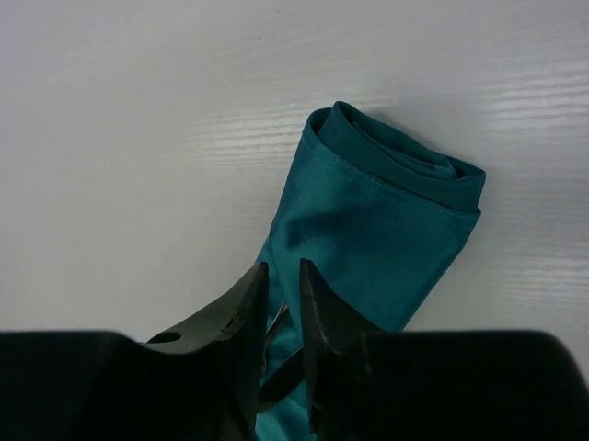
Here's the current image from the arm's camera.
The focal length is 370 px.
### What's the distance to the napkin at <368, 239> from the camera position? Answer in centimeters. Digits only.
17.0

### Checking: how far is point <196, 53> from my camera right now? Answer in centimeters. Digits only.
20.5

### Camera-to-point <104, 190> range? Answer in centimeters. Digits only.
25.7

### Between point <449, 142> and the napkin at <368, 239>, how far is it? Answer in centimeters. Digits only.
5.9

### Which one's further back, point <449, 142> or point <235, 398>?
point <449, 142>

